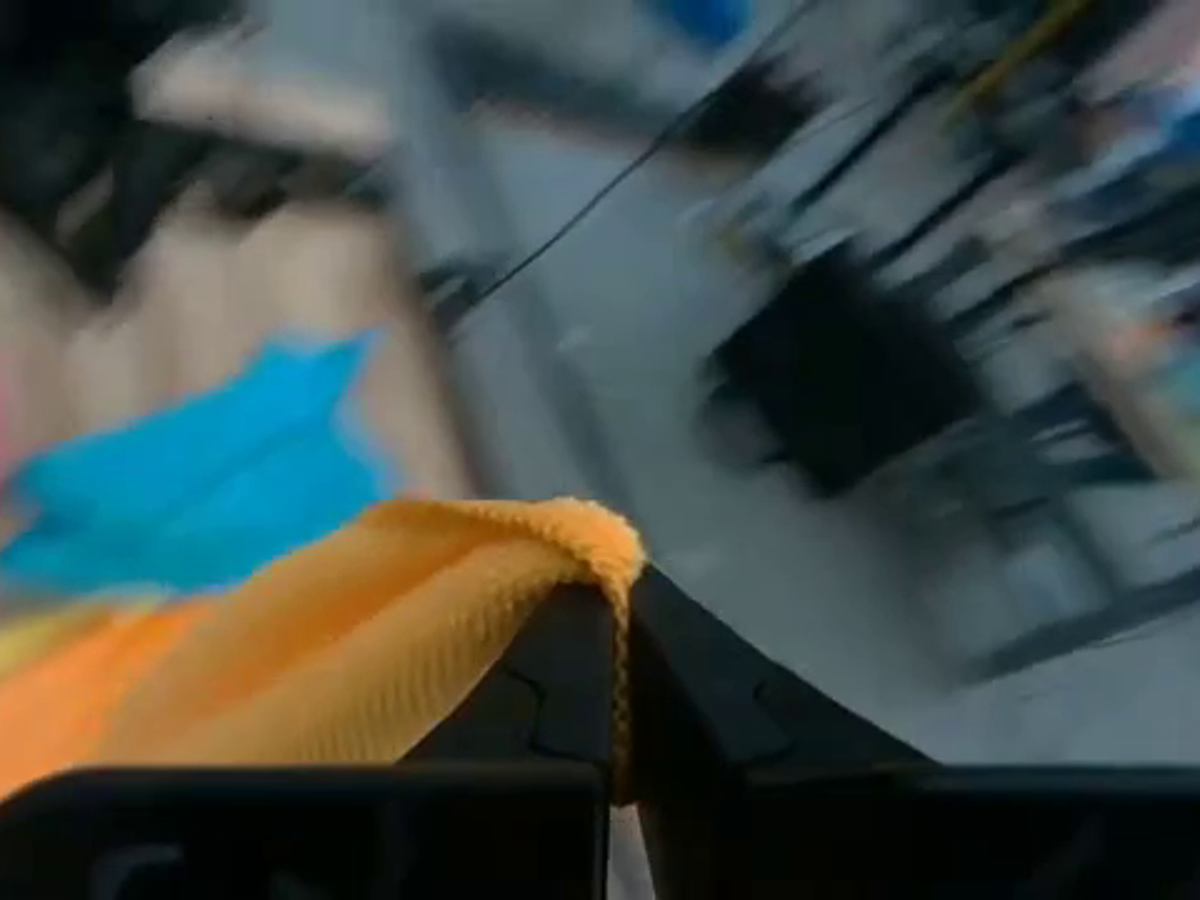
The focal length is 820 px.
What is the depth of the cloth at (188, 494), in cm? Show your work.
Real span ≈ 26.0 cm
Opposite edges: (6, 584), (340, 420)
Apparent span = √((340 - 6)² + (584 - 420)²) = 372 px
Depth = focal length × real span / apparent span = 820 × 26.0 / 372 = 57.3 cm
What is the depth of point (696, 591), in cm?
209.2
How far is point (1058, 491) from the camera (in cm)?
232.6
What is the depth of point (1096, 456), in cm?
240.6
